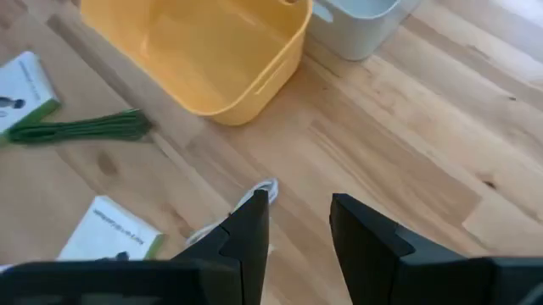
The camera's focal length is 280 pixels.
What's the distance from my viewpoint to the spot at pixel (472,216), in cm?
Roughly 25 cm from the viewpoint.
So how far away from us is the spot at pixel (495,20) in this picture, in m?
Roughly 0.28 m.
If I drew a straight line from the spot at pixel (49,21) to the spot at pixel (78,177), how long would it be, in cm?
I get 22 cm.
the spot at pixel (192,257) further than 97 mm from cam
Nope.
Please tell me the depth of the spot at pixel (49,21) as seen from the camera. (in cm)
Maybe 36 cm.
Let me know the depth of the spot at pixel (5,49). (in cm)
It's roughly 36 cm from the lens.
